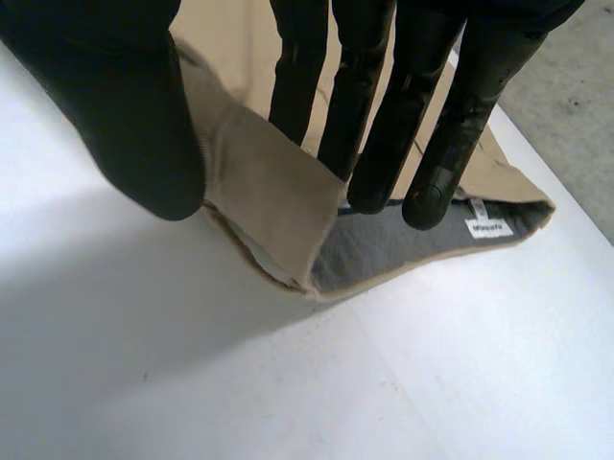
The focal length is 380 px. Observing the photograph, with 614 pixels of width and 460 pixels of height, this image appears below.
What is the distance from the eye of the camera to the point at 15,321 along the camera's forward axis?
11.7cm

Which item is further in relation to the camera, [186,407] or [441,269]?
[441,269]

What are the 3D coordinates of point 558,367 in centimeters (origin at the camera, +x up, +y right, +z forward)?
(-10.3, 18.7, 27.5)

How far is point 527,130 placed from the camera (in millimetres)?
595

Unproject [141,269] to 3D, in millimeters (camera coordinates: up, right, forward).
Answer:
(-16, -62, 144)

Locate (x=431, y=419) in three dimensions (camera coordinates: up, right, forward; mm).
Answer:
(-95, 63, 186)

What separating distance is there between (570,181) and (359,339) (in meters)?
0.561

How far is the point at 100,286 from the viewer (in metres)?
0.134

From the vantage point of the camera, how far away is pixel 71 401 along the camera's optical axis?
0.114m

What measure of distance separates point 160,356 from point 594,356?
354mm

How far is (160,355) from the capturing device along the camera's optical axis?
0.133 meters

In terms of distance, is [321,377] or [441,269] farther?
[441,269]

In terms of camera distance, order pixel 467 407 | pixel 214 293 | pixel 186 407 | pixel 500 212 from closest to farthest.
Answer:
pixel 186 407
pixel 214 293
pixel 467 407
pixel 500 212

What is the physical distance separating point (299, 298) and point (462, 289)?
0.439 ft

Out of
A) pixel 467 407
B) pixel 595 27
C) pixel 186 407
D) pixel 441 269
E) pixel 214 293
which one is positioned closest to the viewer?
pixel 186 407

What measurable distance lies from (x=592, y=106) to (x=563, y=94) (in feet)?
0.136

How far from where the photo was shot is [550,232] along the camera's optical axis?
415 millimetres

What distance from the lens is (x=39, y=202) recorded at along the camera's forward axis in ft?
0.450

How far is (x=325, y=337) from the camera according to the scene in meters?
0.175

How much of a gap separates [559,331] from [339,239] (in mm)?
223

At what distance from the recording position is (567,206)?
0.529m

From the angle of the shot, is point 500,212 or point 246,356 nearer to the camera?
point 246,356

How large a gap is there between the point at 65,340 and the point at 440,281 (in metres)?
0.209
